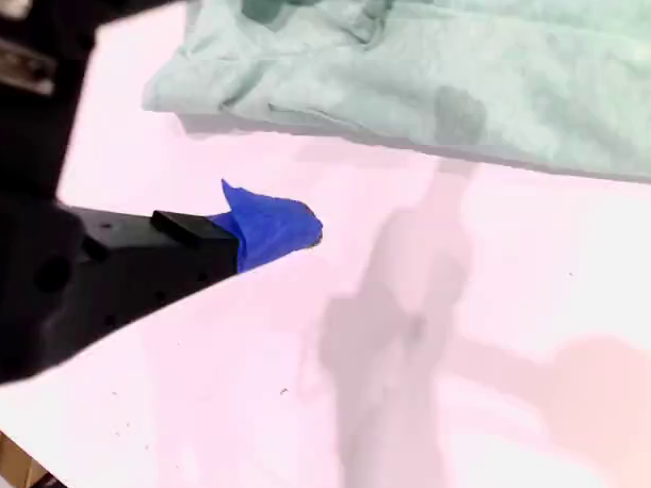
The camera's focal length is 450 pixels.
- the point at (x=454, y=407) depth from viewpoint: 16.2cm
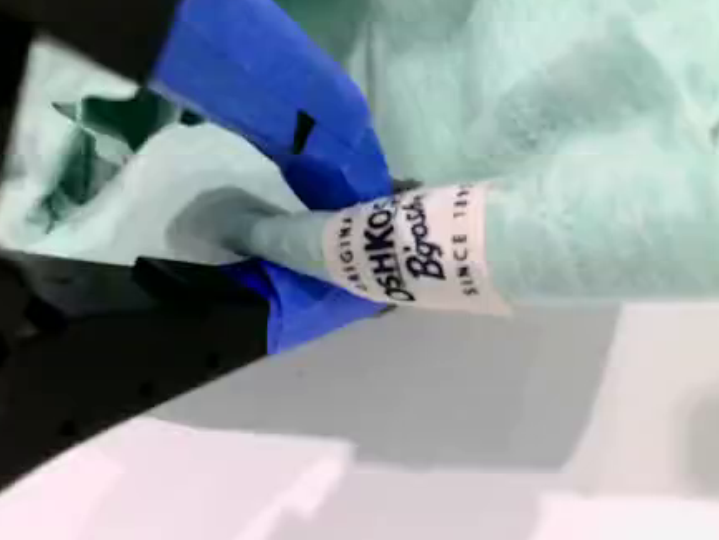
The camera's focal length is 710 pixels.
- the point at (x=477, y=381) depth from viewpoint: 14.9cm
